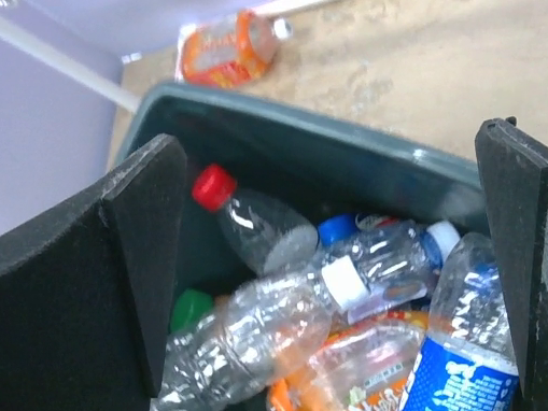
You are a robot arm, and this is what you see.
Question: How far away from the viewer does pixel (92,240) sit (mm)? Reply in plain English.
Answer: In this image, the depth of pixel (92,240) is roughly 89 mm.

Question: What depth would a depth sensor at the camera report for pixel (533,147) (mm)? Reply in plain English.
Answer: The estimated depth of pixel (533,147) from the camera is 94 mm.

Question: Out of pixel (123,321) and pixel (98,104), which is closer in? Reply in plain English.
Answer: Between pixel (98,104) and pixel (123,321), the nearer to the camera turns out to be pixel (123,321).

Question: what depth is pixel (51,224) at
I need it in mm. Reply in plain English.
Answer: Along the camera's viewing axis, pixel (51,224) is 86 mm out.

Question: please estimate depth for pixel (520,154)
I need it in mm. Reply in plain English.
Answer: Pixel (520,154) is at a depth of 92 mm.

Question: Next, the distance between pixel (51,224) and pixel (533,147). I need it in mm. Reply in plain English.
Answer: Pixel (51,224) and pixel (533,147) are 95 mm apart.

